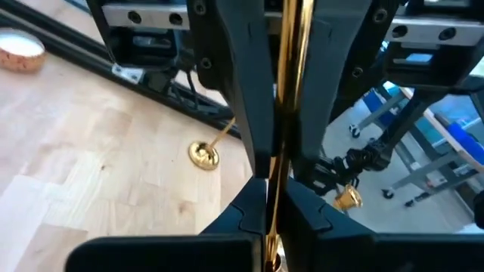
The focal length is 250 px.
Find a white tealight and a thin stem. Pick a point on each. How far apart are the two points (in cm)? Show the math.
White tealight: at (18, 51), depth ≈ 35.1 cm
Thin stem: at (275, 177), depth ≈ 8.7 cm
Offset across the image ≈ 36.5 cm
Depth offset = 35.1 - 8.7 = 26.4 cm
Total distance = √(offset across the image² + depth offset²) = √(36.5² + 26.4²) = 45.0 cm
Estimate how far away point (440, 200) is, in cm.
364.9
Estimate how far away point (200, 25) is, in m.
0.106
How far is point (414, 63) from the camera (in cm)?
12.8
